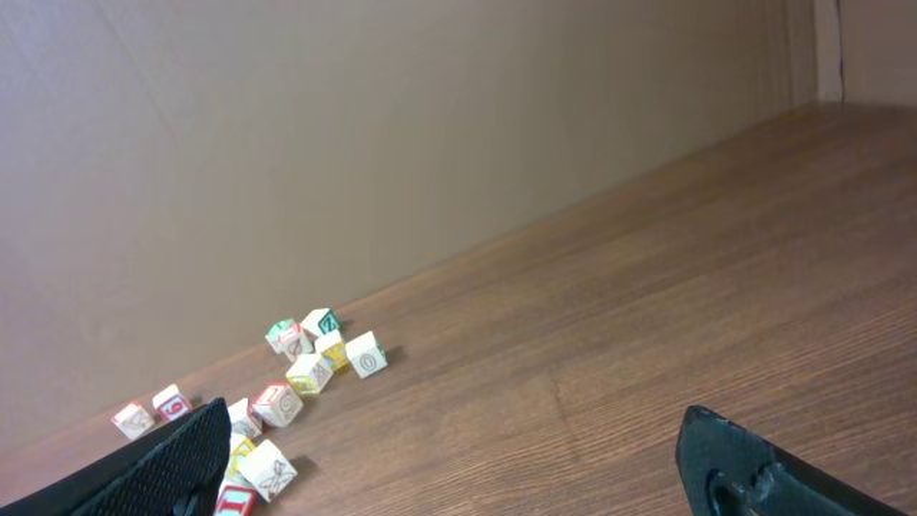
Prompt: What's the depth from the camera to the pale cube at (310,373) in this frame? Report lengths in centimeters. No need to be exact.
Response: 47 cm

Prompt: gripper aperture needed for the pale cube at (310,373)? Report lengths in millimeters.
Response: 39 mm

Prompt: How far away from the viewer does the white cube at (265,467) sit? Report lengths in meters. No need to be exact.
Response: 0.36 m

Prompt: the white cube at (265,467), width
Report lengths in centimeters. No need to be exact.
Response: 4 cm

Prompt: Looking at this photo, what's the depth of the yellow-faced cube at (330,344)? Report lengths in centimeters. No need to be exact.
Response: 50 cm

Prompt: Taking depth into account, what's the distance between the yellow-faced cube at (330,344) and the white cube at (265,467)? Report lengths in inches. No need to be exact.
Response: 6 in

